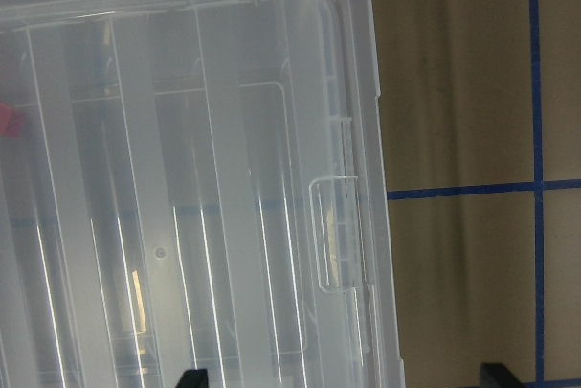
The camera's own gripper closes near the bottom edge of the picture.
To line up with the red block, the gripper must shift left.
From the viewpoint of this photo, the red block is 436 mm away.
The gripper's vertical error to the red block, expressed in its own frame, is 121 mm up.
